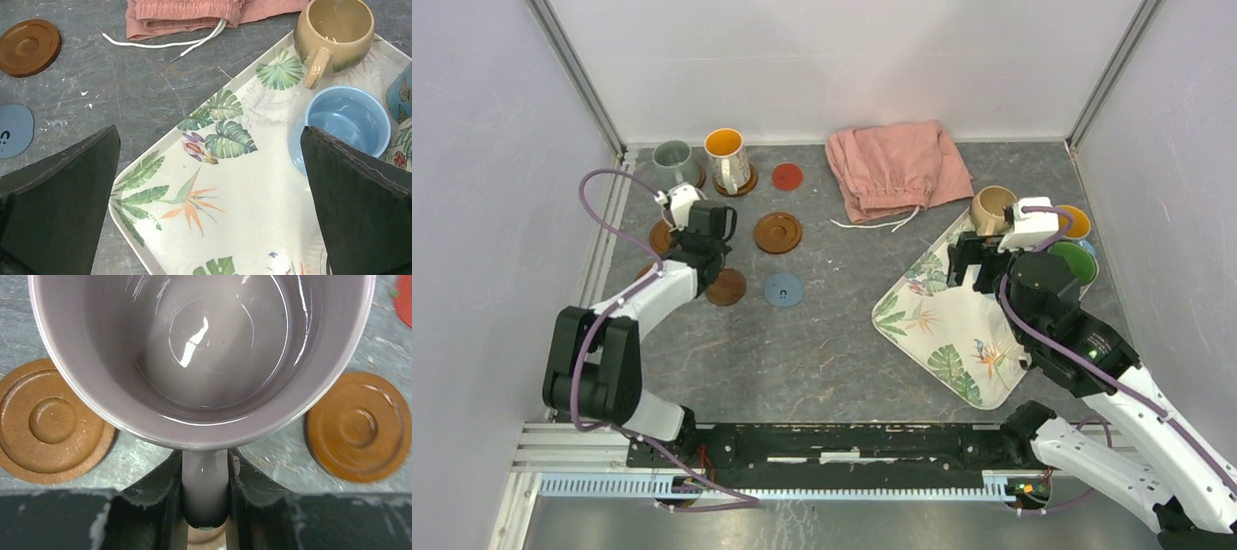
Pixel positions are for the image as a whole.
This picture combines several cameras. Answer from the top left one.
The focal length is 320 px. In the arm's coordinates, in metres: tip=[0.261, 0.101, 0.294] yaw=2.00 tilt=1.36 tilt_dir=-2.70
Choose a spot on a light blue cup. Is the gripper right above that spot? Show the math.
Light blue cup: at (346, 121)
Where the gripper would land: (230, 213)
Offset right in the image: about 0.156 m
Offset up in the image: about 0.109 m
Image right, in the arm's axes = (cos(yaw), sin(yaw)) = (cos(2.00), sin(2.00)) = (-0.416, 0.909)
Image up, in the arm's axes = (-sin(yaw), cos(yaw)) = (-0.909, -0.416)
Move = offset right * image right + offset up * image up = 0.156 * (-0.416, 0.909) + 0.109 * (-0.909, -0.416) = (-0.164, 0.096) m
New position = tip + move = (0.261, 0.101) + (-0.164, 0.096) = (0.097, 0.197) m
Length of the move = sqrt((-0.164)^2 + 0.096^2) = 0.190 m
Lined up (within 0.02 m)? 0.190 >= 0.02, so no
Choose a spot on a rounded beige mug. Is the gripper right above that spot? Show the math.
Rounded beige mug: at (335, 28)
Where the gripper would land: (230, 213)
Offset right in the image: about 0.156 m
Offset up in the image: about 0.240 m
Image right, in the arm's axes = (cos(yaw), sin(yaw)) = (cos(2.00), sin(2.00)) = (-0.416, 0.909)
Image up, in the arm's axes = (-sin(yaw), cos(yaw)) = (-0.909, -0.416)
Move = offset right * image right + offset up * image up = 0.156 * (-0.416, 0.909) + 0.240 * (-0.909, -0.416) = (-0.283, 0.042) m
New position = tip + move = (0.261, 0.101) + (-0.283, 0.042) = (-0.022, 0.143) m
Length of the move = sqrt((-0.283)^2 + 0.042^2) = 0.286 m
Lined up (within 0.02 m)? 0.286 >= 0.02, so no
